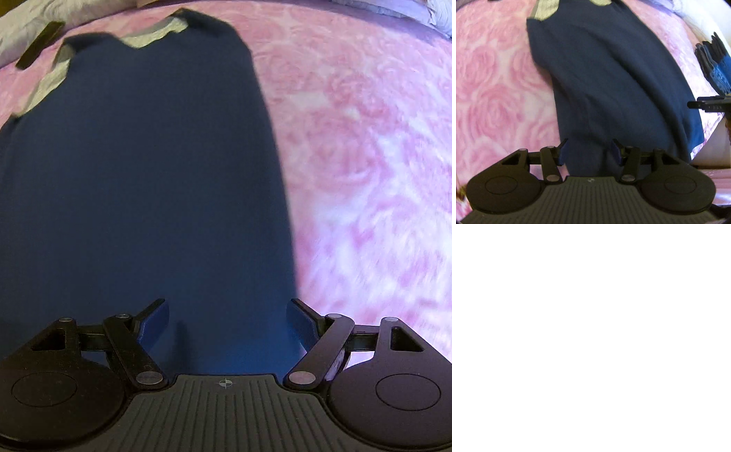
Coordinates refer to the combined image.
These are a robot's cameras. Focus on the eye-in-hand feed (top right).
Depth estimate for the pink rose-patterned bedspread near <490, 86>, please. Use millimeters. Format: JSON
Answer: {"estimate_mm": 212}
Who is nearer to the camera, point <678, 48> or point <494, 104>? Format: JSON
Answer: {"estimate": "point <494, 104>"}
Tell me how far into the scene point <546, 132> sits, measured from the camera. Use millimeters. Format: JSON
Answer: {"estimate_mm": 225}
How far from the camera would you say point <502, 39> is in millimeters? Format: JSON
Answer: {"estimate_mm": 244}
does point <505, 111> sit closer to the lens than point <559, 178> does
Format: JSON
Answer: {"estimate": false}
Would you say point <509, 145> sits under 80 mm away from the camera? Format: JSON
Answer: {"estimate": false}
